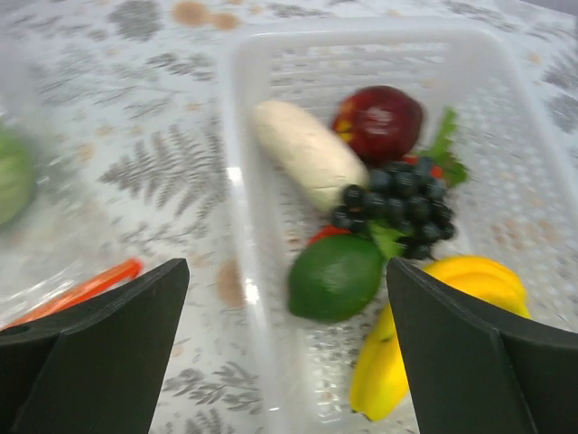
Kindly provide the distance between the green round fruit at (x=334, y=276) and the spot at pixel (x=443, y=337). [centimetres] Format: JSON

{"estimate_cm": 16.5}

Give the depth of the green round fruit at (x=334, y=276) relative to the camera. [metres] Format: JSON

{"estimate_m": 0.259}

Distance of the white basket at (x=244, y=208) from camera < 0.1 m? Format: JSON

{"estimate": false}

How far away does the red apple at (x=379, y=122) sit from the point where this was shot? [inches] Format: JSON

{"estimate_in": 11.8}

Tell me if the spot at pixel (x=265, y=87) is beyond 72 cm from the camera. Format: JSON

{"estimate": false}

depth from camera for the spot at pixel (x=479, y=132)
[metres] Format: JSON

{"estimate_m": 0.343}

